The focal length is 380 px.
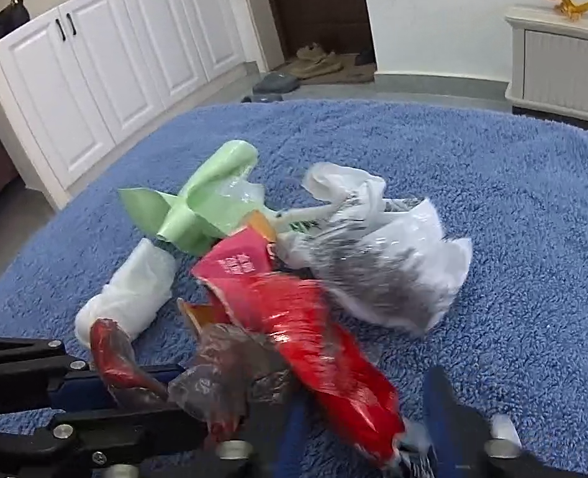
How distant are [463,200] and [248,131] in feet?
0.70

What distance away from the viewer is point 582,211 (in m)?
0.16

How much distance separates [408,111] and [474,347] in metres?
0.21

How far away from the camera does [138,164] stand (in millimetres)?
384

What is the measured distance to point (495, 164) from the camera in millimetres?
205

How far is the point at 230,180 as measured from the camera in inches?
8.74

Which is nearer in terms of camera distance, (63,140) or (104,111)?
(63,140)

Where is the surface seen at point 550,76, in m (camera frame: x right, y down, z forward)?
(0.708, -0.502, 0.858)

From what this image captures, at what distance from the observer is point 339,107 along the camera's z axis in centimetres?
31.5

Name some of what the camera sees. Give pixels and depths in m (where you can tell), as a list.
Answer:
- red snack wrapper [328,352]: 0.101 m
- clear wrapper [210,377]
- printed white bag [390,266]: 0.125 m

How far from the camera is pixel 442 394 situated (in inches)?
3.52

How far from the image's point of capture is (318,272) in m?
0.14

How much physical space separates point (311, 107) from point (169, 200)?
0.572ft

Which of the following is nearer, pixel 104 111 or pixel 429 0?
pixel 429 0

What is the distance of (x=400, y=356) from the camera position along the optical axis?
137mm

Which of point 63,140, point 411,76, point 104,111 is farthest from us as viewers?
point 104,111

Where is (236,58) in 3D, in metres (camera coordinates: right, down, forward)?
(-0.424, -1.208, 2.357)

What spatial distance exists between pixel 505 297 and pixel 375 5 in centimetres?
154.9
